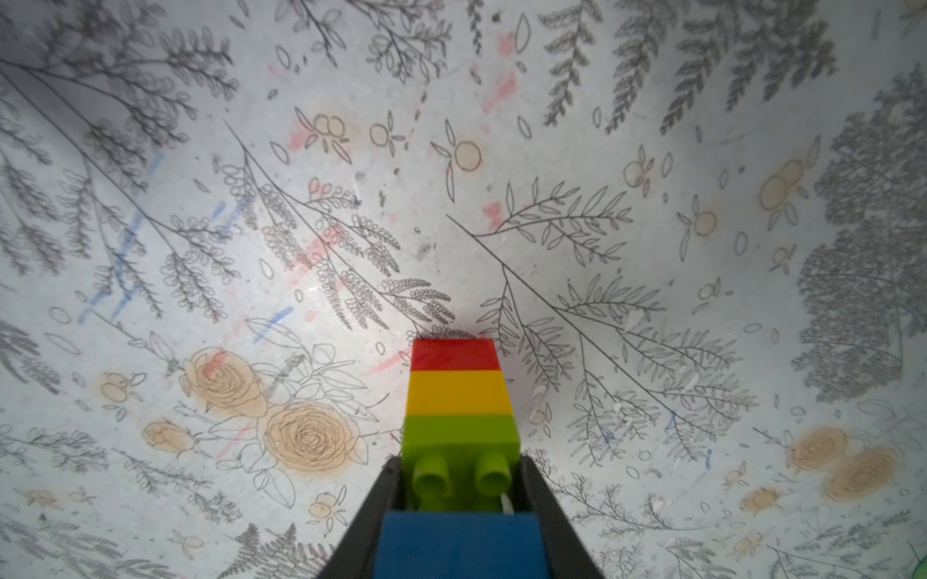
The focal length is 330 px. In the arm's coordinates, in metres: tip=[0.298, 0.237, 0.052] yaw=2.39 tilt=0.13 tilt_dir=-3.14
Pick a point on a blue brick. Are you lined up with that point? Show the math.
Blue brick: at (459, 545)
Where the gripper would land: (461, 474)
Offset right in the image ≈ -0.002 m
Offset up in the image ≈ 0.016 m (as if seen from straight overhead; perspective puts the point's pixel below the landing spot)
Image right, in the arm's axes = (cos(yaw), sin(yaw)) = (cos(2.39), sin(2.39)) = (-0.731, 0.683)
Image up, in the arm's axes = (-sin(yaw), cos(yaw)) = (-0.683, -0.731)
Move = offset right * image right + offset up * image up = -0.002 * (-0.731, 0.683) + 0.016 * (-0.683, -0.731) = (-0.009, -0.013) m
Goal = tip + move = (0.298, 0.237) + (-0.009, -0.013) = (0.289, 0.224) m
Distance to move = sqrt((-0.009)^2 + (-0.013)^2) = 0.016 m
Lined up (within 0.02 m)? 0.016 < 0.02, so yes
